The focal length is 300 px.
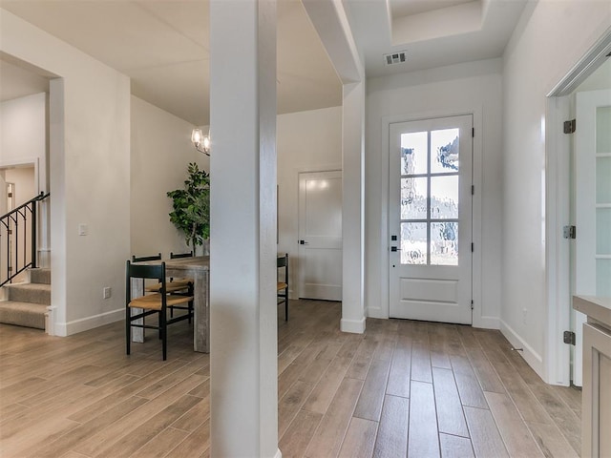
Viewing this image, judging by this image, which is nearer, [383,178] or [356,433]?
[356,433]

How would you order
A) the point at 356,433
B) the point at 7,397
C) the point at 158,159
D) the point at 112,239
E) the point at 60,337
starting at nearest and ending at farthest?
the point at 356,433
the point at 7,397
the point at 60,337
the point at 112,239
the point at 158,159

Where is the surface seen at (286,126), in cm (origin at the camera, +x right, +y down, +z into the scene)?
(-32, -176, 514)

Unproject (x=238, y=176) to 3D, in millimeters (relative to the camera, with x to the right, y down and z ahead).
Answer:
(-267, -210, 1192)

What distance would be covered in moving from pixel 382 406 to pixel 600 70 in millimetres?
2672

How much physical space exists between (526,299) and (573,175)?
1.12 metres

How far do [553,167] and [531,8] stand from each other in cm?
144

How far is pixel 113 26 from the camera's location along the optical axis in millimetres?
2904

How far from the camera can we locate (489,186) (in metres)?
3.41

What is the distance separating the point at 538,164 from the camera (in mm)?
2361

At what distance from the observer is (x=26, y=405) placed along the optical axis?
192cm

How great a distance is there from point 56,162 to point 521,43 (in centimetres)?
478

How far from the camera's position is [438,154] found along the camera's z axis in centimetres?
360

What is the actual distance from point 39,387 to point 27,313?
1891mm

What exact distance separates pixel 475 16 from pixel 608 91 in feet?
4.97

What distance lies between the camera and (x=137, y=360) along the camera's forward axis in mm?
2596

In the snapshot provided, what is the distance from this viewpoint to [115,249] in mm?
3795

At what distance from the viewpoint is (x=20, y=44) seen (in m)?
2.82

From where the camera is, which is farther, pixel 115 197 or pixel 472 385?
pixel 115 197

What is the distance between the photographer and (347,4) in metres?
2.59

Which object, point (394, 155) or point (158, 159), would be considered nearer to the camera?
point (394, 155)

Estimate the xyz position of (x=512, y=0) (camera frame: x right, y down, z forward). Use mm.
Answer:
(1766, -1954, 2566)

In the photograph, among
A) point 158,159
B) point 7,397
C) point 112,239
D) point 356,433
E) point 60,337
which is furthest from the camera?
point 158,159
